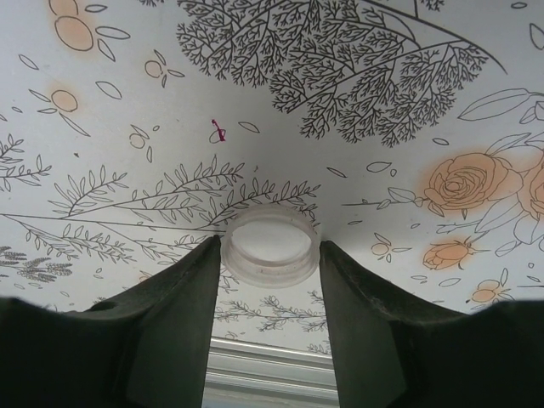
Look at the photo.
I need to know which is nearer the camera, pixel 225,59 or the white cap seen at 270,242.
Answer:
Pixel 225,59.
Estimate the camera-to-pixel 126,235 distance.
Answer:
Close to 6.1 in.
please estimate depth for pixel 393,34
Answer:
Somewhere near 3.8 in.
